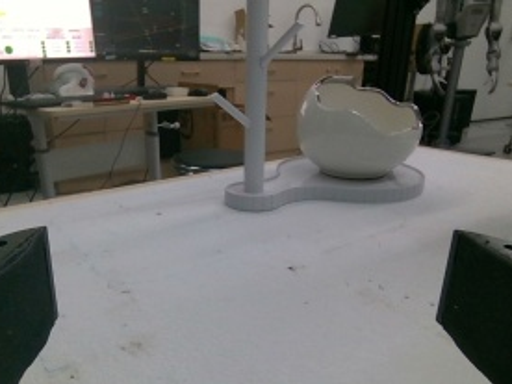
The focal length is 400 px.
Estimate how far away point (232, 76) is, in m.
2.682
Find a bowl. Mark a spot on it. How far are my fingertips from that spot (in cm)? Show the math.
Where the fingertips would meet: at (240, 249), depth ≈ 11.4 cm
Bowl: at (360, 128), depth ≈ 40.5 cm
Ahead = object depth − fingertip depth = 40.5 − 11.4 = 29.1 cm
Right of the fingertips ≈ 14.7 cm
Down from the fingertips ≈ -10.2 cm
Total distance = √(ahead² + right² + down²) = √(29.1² + 14.7² + (-10.2)²) = 34.2 cm
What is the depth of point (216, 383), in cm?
18.5
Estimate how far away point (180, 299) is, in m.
0.250
